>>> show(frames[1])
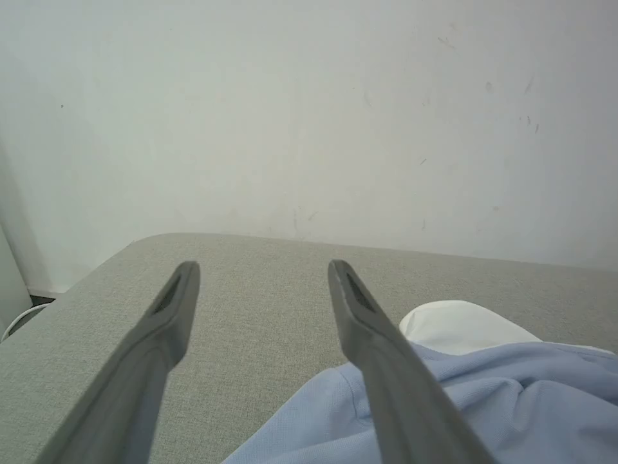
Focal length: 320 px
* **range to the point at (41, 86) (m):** 0.617
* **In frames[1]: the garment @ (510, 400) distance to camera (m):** 0.210
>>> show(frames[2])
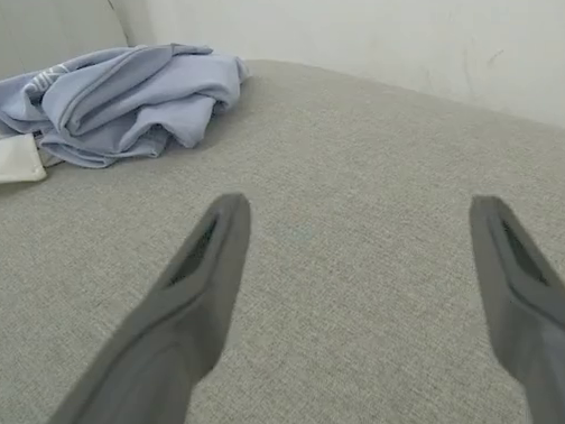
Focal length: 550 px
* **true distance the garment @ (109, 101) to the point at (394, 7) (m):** 0.398
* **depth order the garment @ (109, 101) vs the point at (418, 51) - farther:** point at (418, 51)
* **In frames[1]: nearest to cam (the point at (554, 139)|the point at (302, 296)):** point at (302, 296)
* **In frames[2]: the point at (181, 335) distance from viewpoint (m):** 0.085
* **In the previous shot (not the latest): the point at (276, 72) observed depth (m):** 0.578
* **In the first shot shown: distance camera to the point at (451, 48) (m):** 0.540
